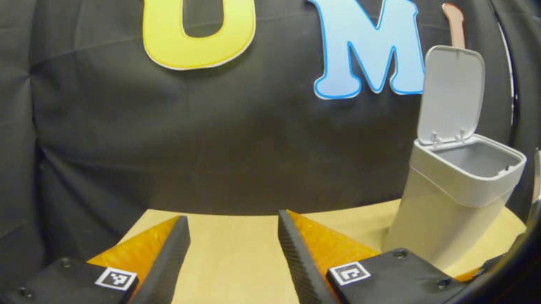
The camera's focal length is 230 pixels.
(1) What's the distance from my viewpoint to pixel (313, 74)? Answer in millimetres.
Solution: 510 mm
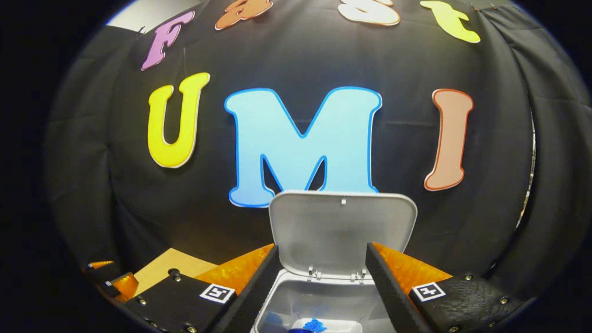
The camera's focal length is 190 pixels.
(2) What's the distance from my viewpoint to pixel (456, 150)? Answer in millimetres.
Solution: 335 mm
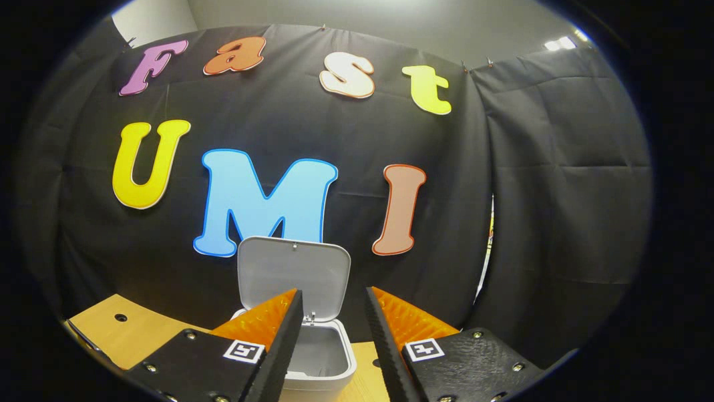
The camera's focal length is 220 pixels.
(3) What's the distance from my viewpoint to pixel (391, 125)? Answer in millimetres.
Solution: 611 mm
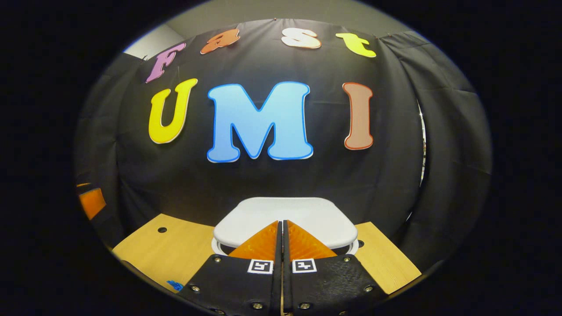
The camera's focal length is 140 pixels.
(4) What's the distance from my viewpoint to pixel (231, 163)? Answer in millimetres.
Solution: 436 mm
